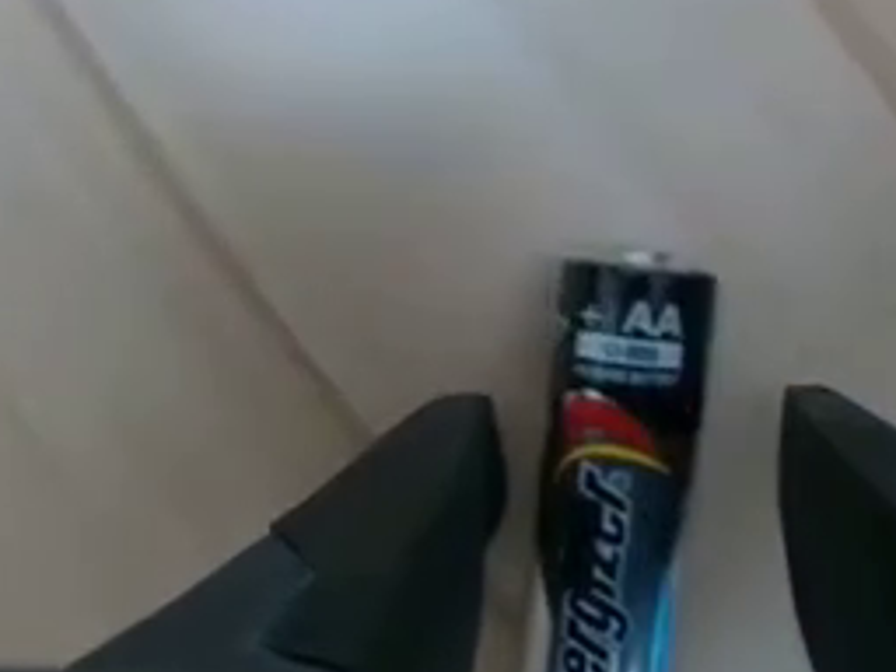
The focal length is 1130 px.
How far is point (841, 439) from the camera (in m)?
0.09
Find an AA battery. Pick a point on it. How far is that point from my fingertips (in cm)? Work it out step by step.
Where the fingertips would meet: pixel (620, 441), depth ~ 10.9 cm
AA battery: pixel (607, 530), depth ~ 9.1 cm
Ahead = object depth - fingertip depth = 9.1 - 10.9 = -1.8 cm
Right of the fingertips ~ -0.3 cm
Down from the fingertips ~ 0.4 cm
Distance = sqrt(ahead**2 + right**2 + down**2) = sqrt((-1.8)**2 + (-0.3)**2 + 0.4**2) = 1.9 cm
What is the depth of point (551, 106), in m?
0.10
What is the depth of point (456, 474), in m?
0.09
